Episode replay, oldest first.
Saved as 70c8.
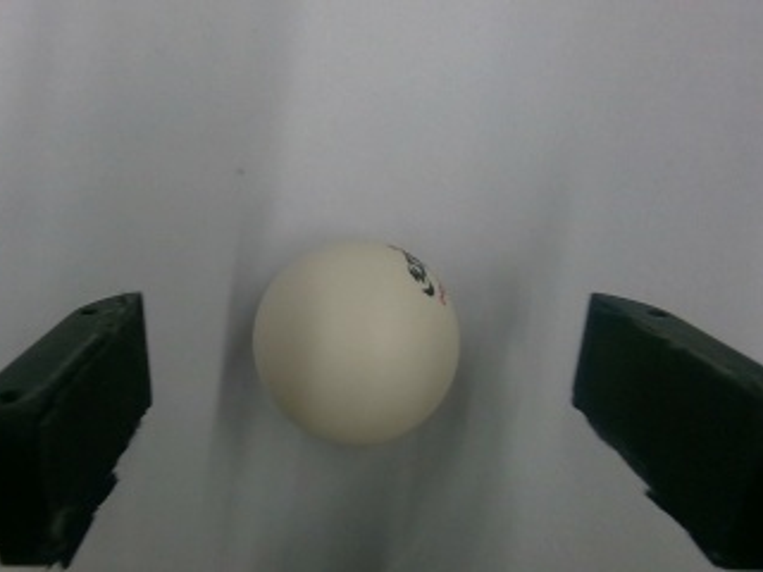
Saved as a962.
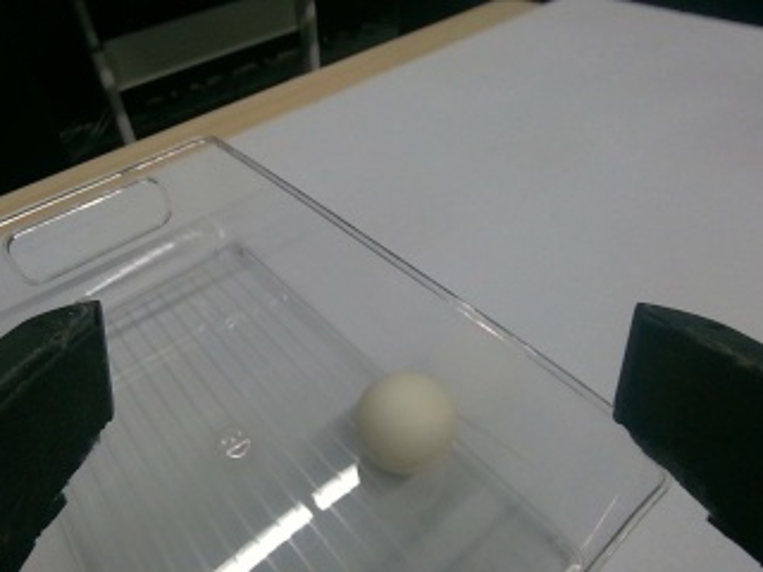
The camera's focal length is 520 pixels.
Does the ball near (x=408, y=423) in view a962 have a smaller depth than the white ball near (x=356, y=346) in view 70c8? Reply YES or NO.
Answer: NO
